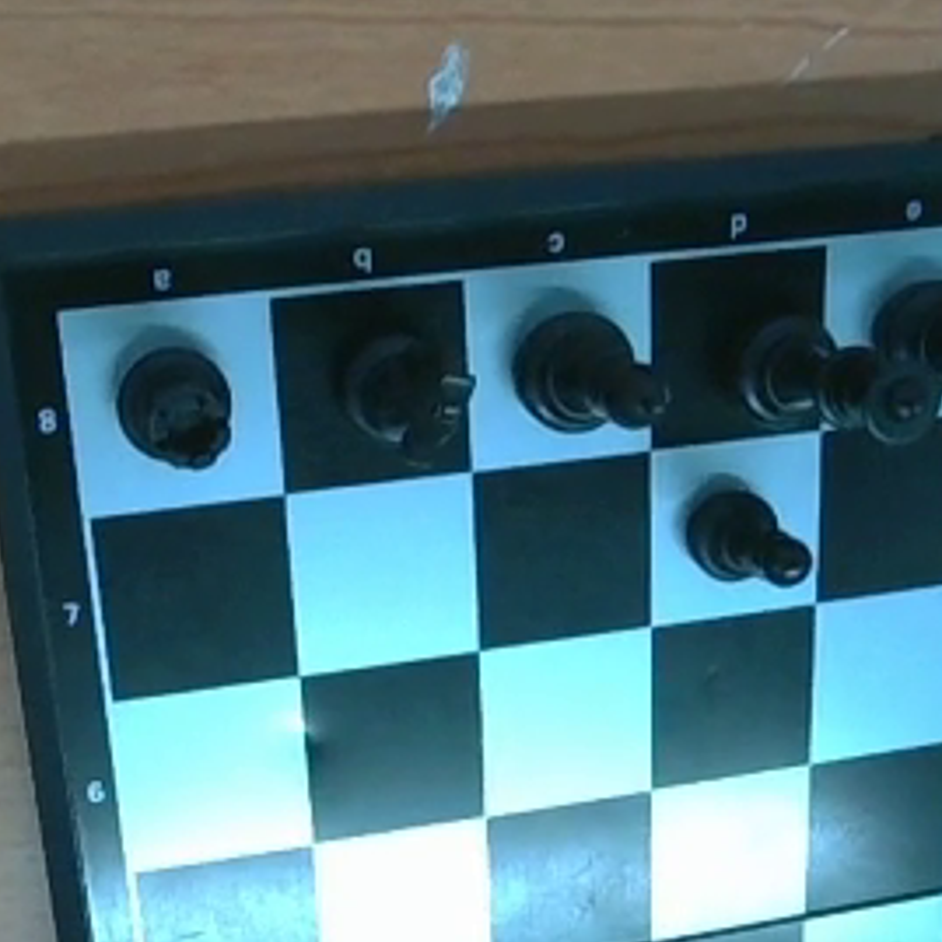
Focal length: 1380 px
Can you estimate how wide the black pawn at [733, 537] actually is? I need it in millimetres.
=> 15 mm
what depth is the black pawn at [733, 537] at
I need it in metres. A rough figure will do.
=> 0.23 m
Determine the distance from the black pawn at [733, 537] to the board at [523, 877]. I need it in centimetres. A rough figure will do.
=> 7 cm
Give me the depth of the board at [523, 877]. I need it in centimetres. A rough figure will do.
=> 25 cm
